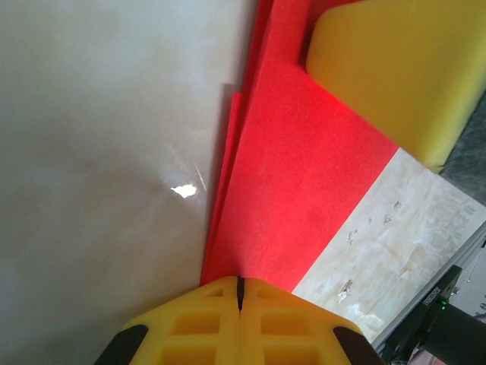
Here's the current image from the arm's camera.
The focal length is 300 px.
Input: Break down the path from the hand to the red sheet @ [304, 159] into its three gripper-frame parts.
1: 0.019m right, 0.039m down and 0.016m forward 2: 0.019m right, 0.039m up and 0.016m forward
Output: 2
